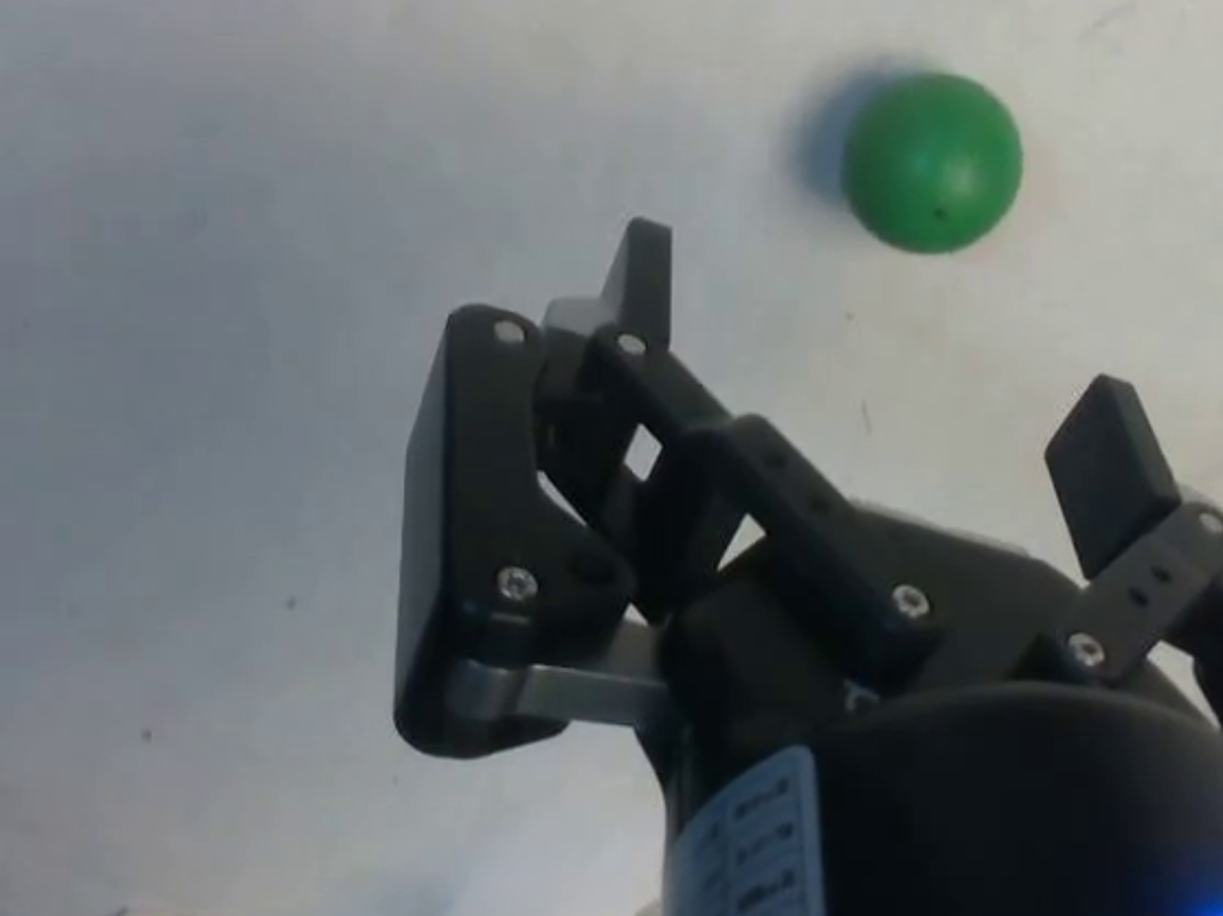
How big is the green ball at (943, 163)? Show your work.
True span ≈ 4.3 cm
Opposite edges: (844, 163), (1022, 163)
Span in the image = 1022 - 844 = 178 px
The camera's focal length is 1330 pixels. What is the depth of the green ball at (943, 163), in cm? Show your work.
Depth = focal length × true span / span in the image = 1330 × 4.3 / 178 = 32.1 cm
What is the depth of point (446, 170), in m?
0.355
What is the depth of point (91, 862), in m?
0.524
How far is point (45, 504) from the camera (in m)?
0.417
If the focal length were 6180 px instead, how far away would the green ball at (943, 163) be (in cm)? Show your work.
Depth = focal length × true span / span in the image = 6180 × 4.3 / 178 = 149.3 cm
